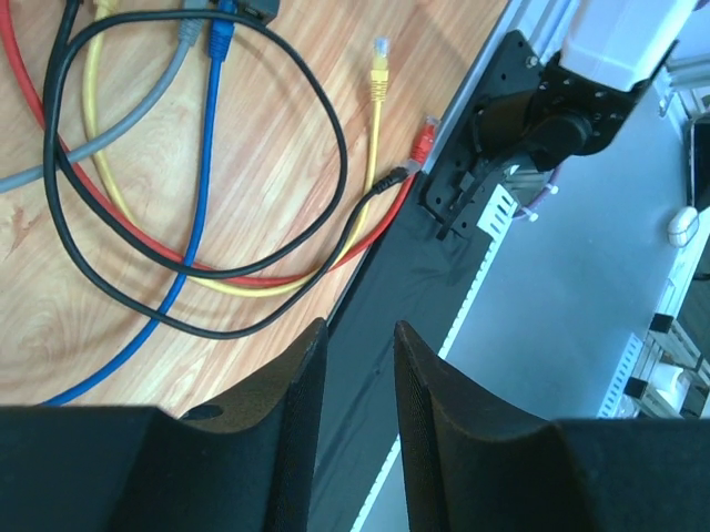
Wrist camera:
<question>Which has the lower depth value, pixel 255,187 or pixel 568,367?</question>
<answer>pixel 255,187</answer>
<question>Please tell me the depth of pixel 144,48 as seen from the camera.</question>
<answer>25.5 centimeters</answer>
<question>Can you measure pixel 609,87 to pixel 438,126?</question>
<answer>14.2 centimeters</answer>
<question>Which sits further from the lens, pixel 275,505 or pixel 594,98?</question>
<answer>pixel 594,98</answer>
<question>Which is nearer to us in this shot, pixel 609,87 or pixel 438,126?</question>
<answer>pixel 609,87</answer>
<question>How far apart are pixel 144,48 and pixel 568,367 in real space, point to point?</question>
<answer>55.7 centimeters</answer>
